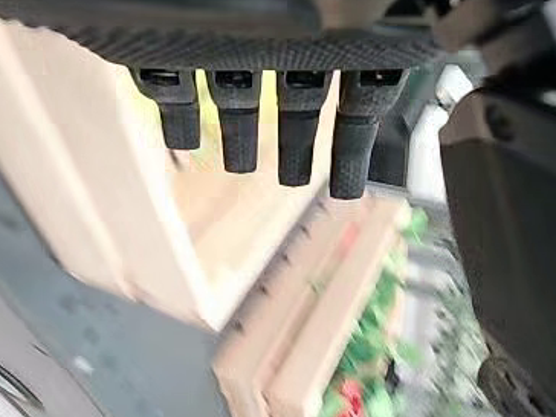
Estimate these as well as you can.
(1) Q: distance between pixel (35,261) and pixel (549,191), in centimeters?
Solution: It's about 31.0 cm.
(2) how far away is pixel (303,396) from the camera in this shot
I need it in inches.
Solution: About 21.3 in.
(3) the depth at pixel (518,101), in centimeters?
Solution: Looks like 6.2 cm.
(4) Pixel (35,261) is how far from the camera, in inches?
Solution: The camera is 11.8 in from pixel (35,261).
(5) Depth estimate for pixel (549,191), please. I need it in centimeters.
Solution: Close to 6.4 cm.
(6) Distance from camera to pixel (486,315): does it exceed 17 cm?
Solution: No.
